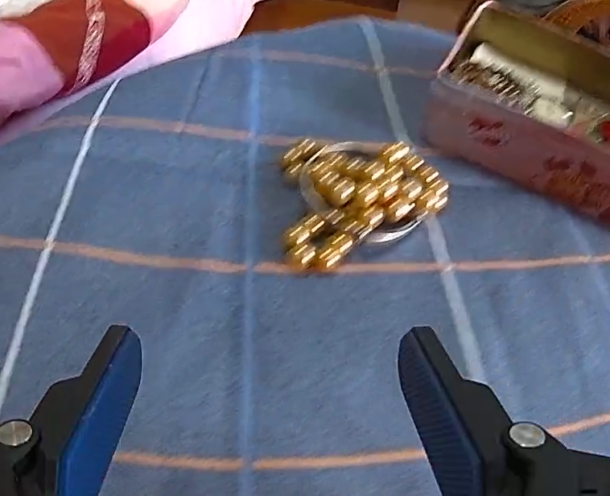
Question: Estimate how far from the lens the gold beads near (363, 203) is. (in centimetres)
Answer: I'd say 22.9 cm.

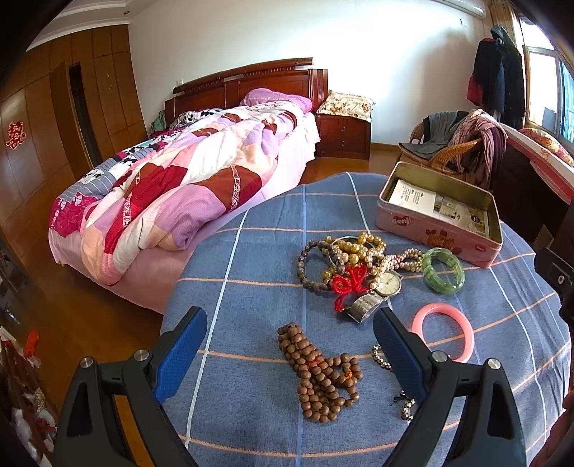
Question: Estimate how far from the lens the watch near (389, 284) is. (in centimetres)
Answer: I'd say 22.1 cm.

